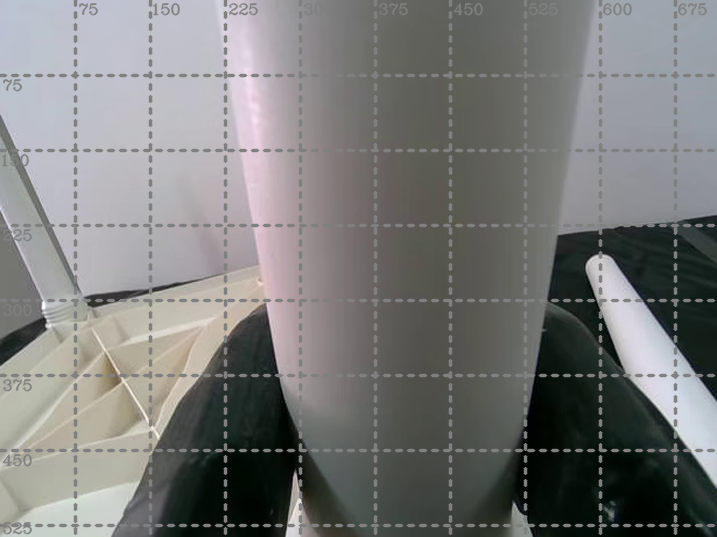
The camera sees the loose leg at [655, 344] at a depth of 28.6 centimetres.
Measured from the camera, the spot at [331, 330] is 5.5 centimetres away.
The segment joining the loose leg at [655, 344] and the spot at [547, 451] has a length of 27.6 centimetres.
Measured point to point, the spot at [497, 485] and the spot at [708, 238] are 51.3 centimetres apart.
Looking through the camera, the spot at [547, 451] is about 6.0 centimetres away.
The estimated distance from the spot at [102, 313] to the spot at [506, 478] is 56.2 centimetres.
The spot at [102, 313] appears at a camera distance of 53.1 centimetres.
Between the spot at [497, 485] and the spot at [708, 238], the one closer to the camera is the spot at [497, 485].
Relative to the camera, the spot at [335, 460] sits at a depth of 6.1 centimetres.
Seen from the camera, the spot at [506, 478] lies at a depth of 6.4 centimetres.
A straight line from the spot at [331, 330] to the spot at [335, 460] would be 1.9 centimetres long.
